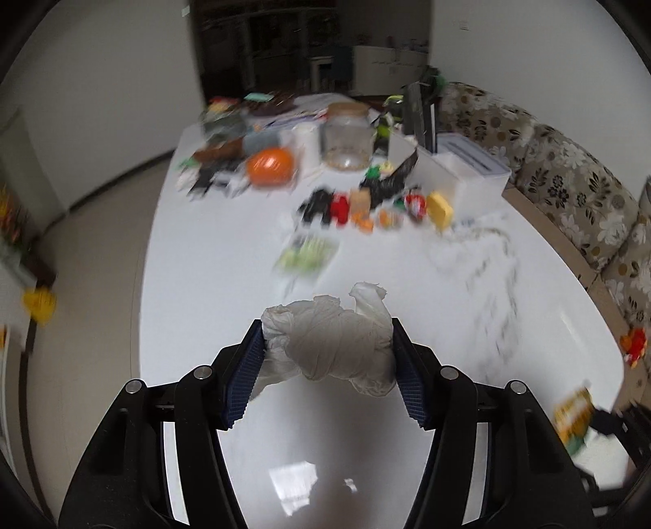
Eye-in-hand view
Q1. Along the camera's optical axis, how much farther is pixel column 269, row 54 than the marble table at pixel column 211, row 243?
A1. About 3798 mm further away.

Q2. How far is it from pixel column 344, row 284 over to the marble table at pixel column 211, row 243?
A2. Around 249 mm, point to point.

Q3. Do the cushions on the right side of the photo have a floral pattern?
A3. Yes, they do.

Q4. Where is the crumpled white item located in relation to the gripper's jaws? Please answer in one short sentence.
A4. The crumpled white item is between the two jaws of the gripper.

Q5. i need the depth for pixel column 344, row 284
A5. Maybe 355 mm.

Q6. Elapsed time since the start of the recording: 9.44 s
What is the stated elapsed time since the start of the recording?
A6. 9.44 s

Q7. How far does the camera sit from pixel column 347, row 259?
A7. The depth is 383 mm.

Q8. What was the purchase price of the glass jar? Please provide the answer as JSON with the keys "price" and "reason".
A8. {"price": null, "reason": "The price cannot be determined from the photo."}

